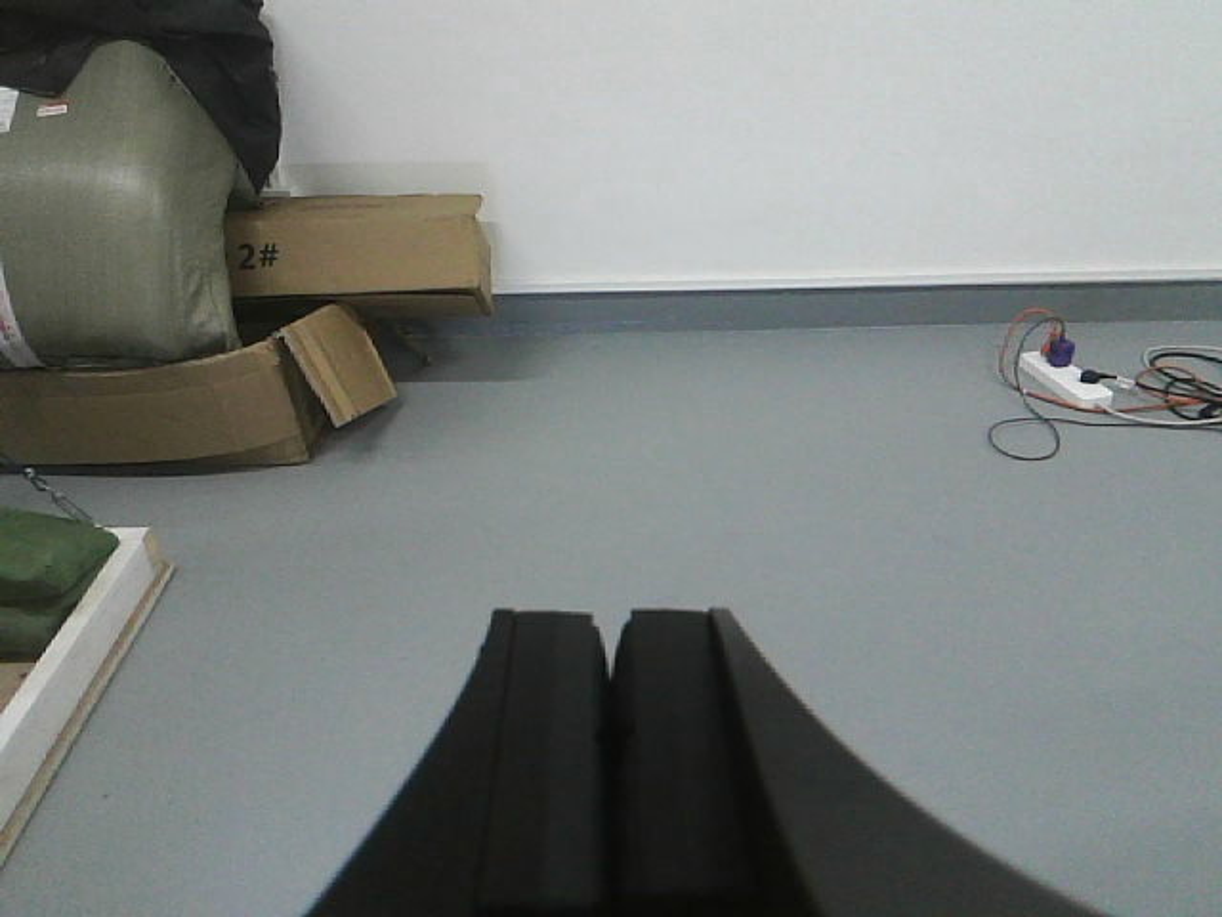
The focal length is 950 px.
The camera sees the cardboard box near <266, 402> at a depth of 172.8 centimeters.
